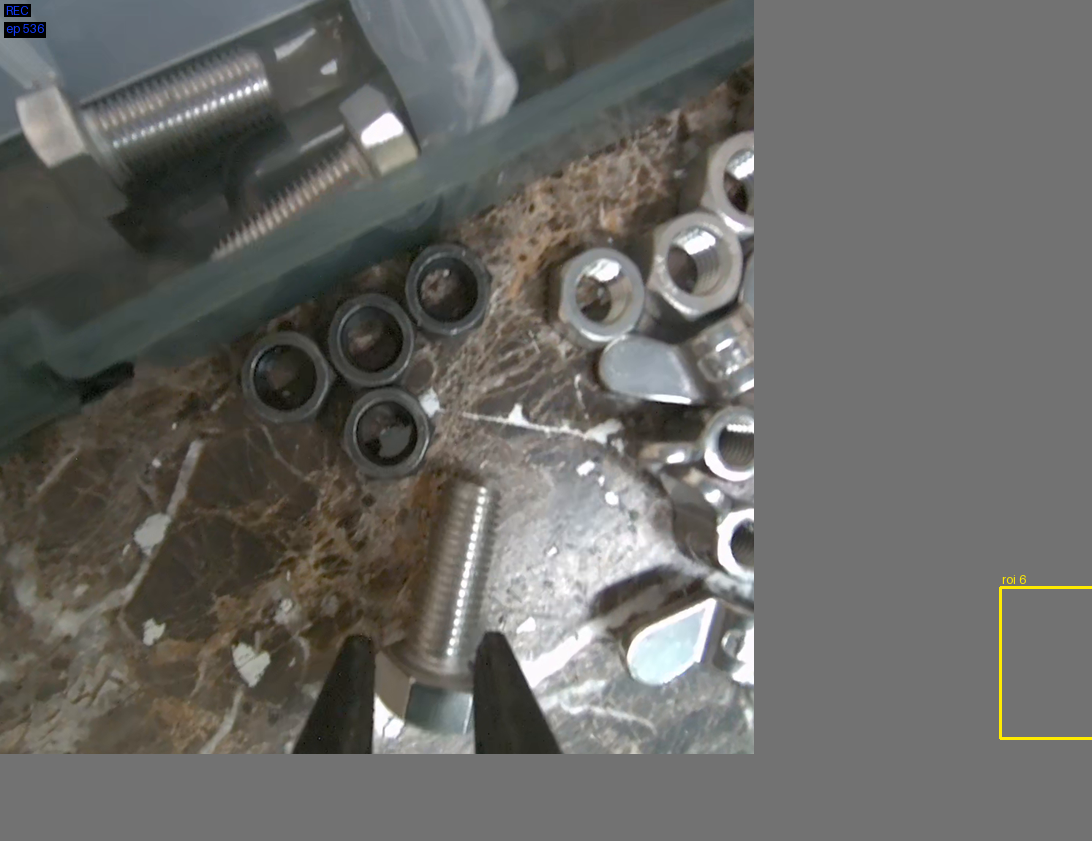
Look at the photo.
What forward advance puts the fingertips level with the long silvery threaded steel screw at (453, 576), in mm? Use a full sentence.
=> The along-axis distance from the fingertips to the long silvery threaded steel screw at (453, 576) works out to 24 mm.
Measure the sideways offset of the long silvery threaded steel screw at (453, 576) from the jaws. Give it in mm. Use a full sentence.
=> For the fingers to line up with the long silvery threaded steel screw at (453, 576), the hand should shift 8 mm to the right.
